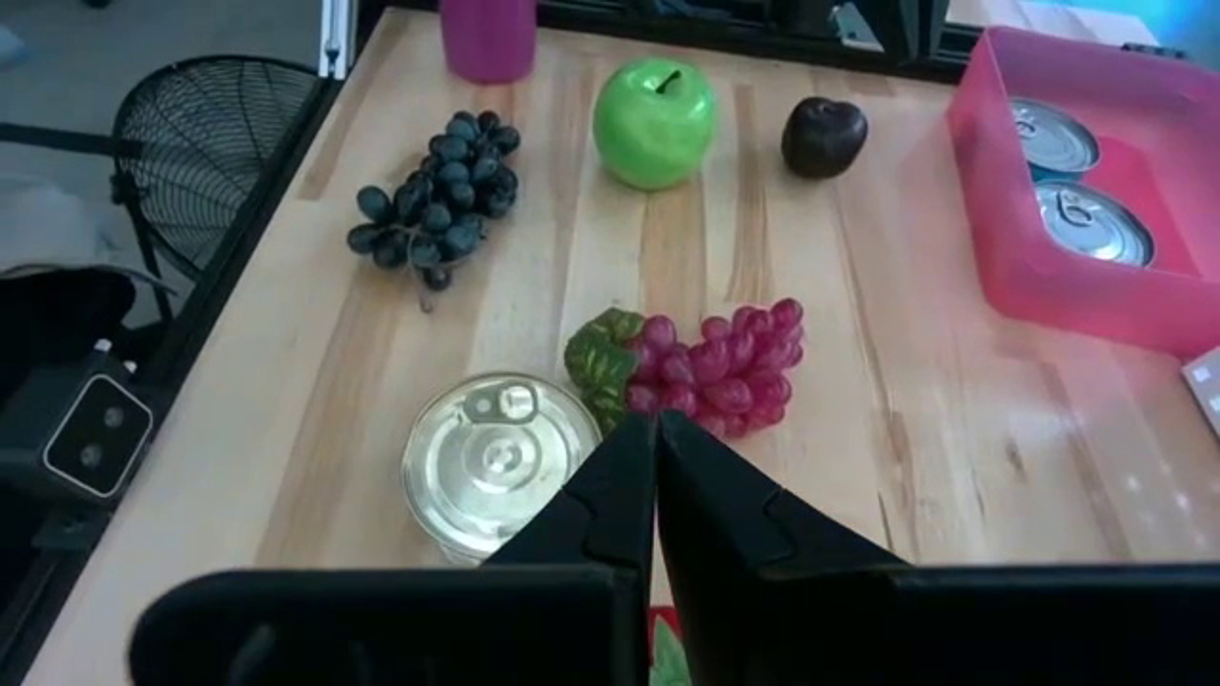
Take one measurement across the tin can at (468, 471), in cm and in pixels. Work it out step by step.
True size ≈ 8.4 cm
Edges: (419, 521), (555, 385)
Size in the image = sqrt((555 - 419)^2 + (521 - 385)^2) = 192 px
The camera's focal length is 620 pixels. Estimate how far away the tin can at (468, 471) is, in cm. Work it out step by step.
Depth = focal length * true size / size in the image = 620 * 8.4 / 192 = 27.1 cm
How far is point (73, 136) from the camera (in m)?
1.539
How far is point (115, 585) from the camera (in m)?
0.261
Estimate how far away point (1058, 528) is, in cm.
32.0
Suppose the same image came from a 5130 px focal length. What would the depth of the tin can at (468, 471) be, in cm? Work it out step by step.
Depth = focal length * true size / size in the image = 5130 * 8.4 / 192 = 224.4 cm
